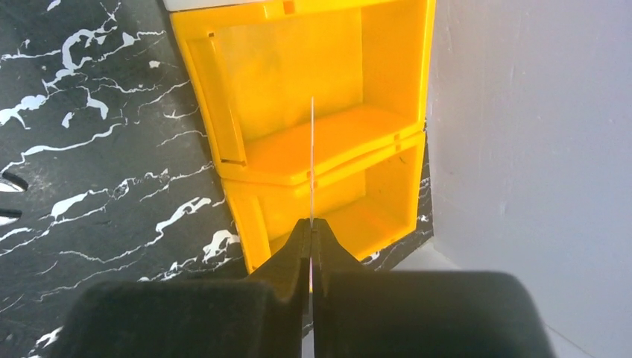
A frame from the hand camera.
what is distance of the spot at (446, 48) to the camera
[m] Answer in JSON.
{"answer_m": 0.333}
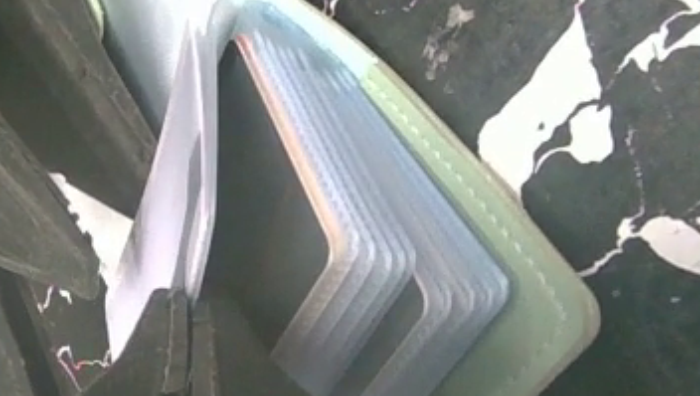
what is distance of the spot at (522, 40) to the camera
[m] Answer in JSON.
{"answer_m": 0.135}
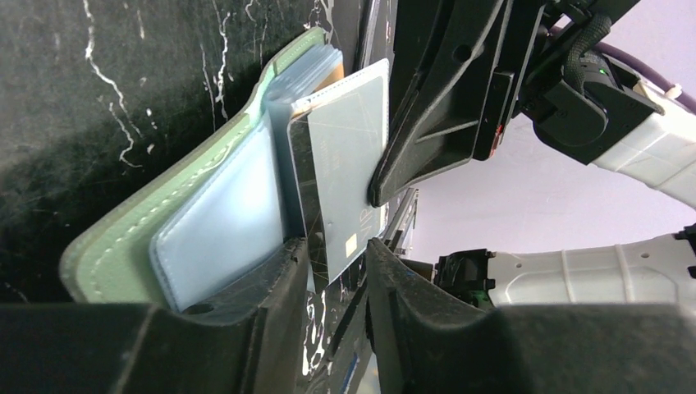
what is distance of the spot at (601, 115) to the camera
[m] Answer in JSON.
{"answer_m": 0.218}
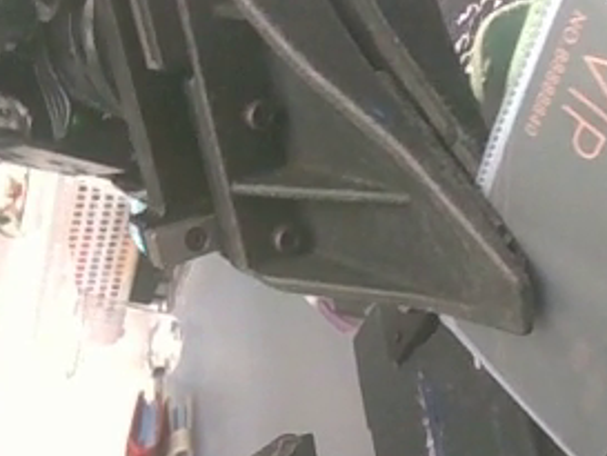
what is distance of the spot at (556, 203) to the camera
[m] Answer in JSON.
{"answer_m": 0.168}
